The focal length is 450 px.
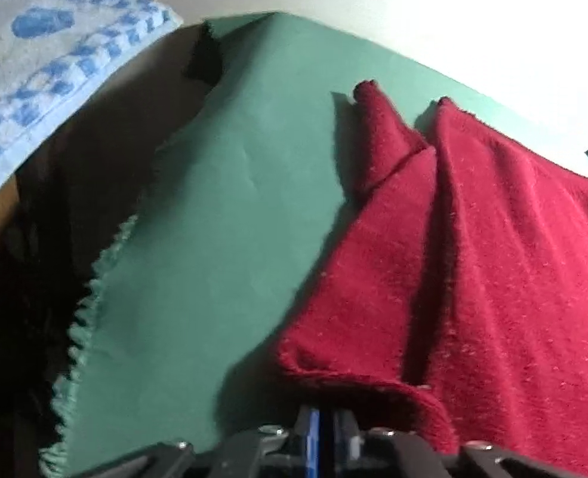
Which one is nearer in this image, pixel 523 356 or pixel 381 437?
pixel 381 437

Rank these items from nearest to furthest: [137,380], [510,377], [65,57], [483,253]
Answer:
[137,380]
[510,377]
[483,253]
[65,57]

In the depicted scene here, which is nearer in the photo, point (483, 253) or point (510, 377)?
point (510, 377)

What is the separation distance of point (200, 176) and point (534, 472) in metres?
0.231

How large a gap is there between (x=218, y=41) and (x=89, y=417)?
51.1 cm

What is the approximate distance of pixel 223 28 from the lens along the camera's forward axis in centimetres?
54.1

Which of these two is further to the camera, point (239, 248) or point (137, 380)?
point (239, 248)

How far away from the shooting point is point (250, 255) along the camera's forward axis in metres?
0.228

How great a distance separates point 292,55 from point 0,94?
275 mm

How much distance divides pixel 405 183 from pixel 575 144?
20.88 inches

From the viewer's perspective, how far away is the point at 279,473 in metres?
0.091

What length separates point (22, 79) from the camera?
0.969 feet

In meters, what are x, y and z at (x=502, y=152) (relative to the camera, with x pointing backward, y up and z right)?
(-0.410, 0.093, 0.206)

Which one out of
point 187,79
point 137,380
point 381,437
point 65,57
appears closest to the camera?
point 381,437

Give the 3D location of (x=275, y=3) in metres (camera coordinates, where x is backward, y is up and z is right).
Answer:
(-0.528, 0.310, -0.030)

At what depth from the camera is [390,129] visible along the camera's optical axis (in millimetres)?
331

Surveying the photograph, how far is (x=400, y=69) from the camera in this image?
50.9cm

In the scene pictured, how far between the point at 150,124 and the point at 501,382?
0.611 metres

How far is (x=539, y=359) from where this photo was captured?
0.769 feet

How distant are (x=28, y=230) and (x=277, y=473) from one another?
19.57 inches

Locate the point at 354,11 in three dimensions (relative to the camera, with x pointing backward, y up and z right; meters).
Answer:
(-0.531, 0.302, 0.072)

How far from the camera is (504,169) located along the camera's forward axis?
1.275 ft

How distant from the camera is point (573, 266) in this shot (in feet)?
1.069
